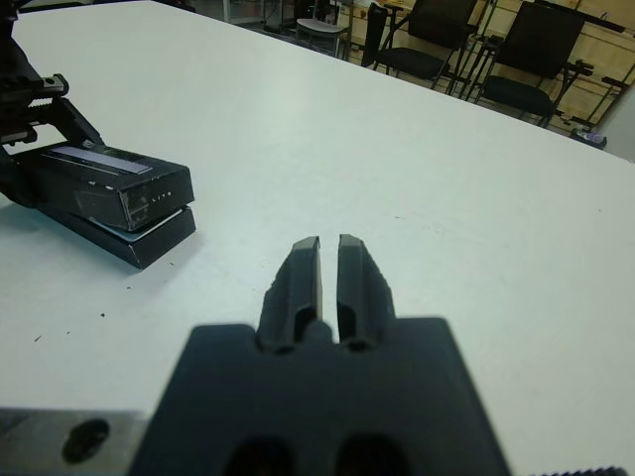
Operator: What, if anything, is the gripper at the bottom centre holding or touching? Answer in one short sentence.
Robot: It is not holding anything.
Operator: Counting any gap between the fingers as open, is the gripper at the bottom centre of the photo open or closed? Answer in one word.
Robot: Open
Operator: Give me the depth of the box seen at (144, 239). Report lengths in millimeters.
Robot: 182 millimeters
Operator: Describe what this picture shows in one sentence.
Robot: A dark two-fingered gripper points out over a white table, with a black box beside another dark mechanical device on the left and several chairs in the background.
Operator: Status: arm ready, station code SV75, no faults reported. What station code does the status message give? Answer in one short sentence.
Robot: The station code is SV75.
